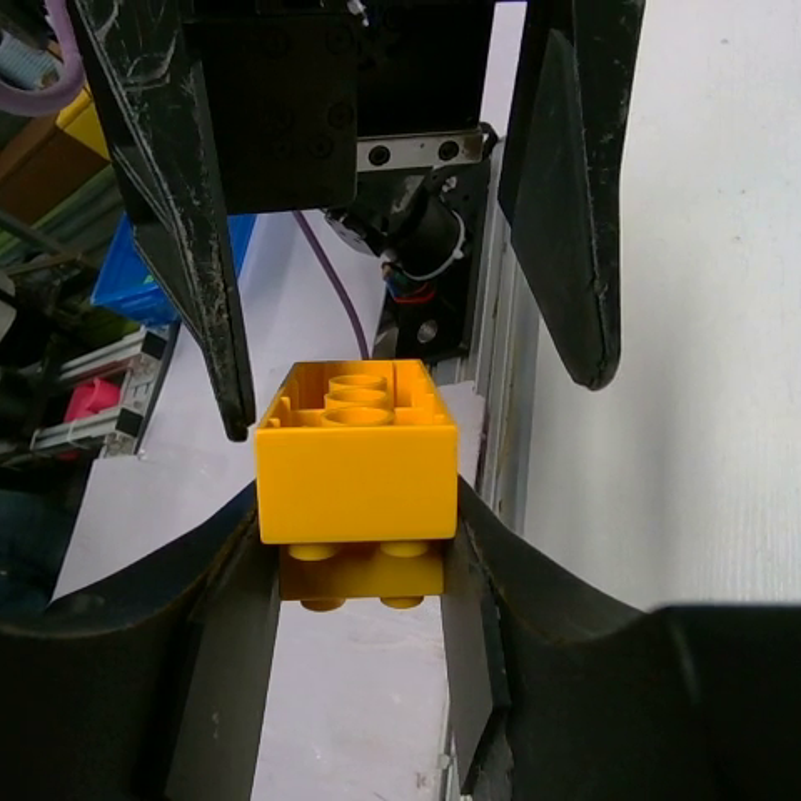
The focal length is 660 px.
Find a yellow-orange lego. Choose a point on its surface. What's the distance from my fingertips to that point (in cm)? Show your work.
Where the fingertips would meet: at (366, 483), depth ≈ 14.9 cm
Yellow-orange lego: at (354, 434), depth ≈ 10.1 cm
Ahead = object depth - fingertip depth = 10.1 - 14.9 = -4.8 cm
Right of the fingertips ≈ 0.0 cm
Down from the fingertips ≈ -1.3 cm
Total distance = √(ahead² + right² + down²) = √((-4.8)² + 0.0² + (-1.3)²) = 5.0 cm
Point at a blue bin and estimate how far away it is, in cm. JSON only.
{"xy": [124, 292], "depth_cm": 81.4}
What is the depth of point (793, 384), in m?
0.345
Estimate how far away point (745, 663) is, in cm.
3.2
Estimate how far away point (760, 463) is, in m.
0.341
